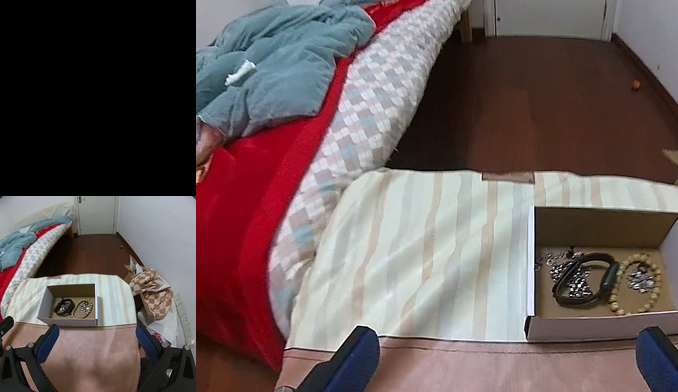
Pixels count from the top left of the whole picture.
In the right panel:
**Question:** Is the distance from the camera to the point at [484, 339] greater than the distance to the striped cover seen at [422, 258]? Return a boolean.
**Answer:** False

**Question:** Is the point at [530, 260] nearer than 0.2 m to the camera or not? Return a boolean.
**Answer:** False

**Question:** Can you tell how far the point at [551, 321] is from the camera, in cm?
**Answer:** 22.7 cm

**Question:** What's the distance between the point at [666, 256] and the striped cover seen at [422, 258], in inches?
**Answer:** 11.5 in

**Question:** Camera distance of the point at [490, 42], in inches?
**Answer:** 77.3 in

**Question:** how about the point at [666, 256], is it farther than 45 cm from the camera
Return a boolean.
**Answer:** False

